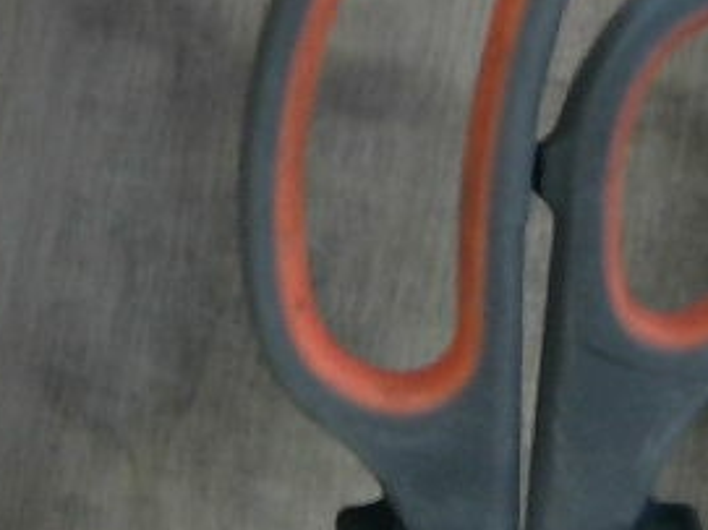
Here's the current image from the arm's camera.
Which is the more faraway one, the point at (48, 403) or the point at (591, 437)? Answer: The point at (48, 403)
between the point at (116, 173) and the point at (617, 426) which is further from camera Answer: The point at (116, 173)
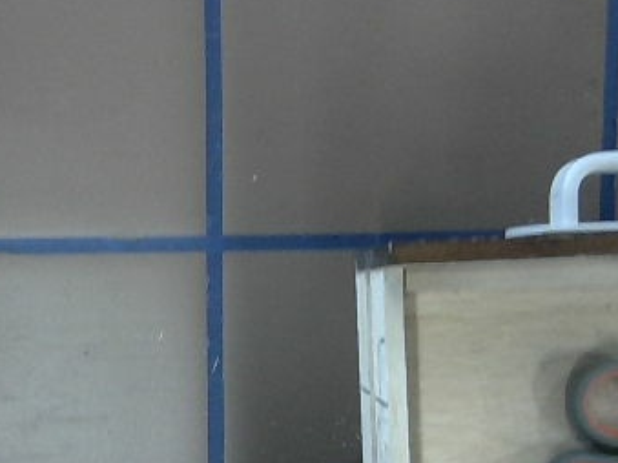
Which is the more faraway one, the point at (524, 303) or the point at (606, 126)? Answer: The point at (606, 126)
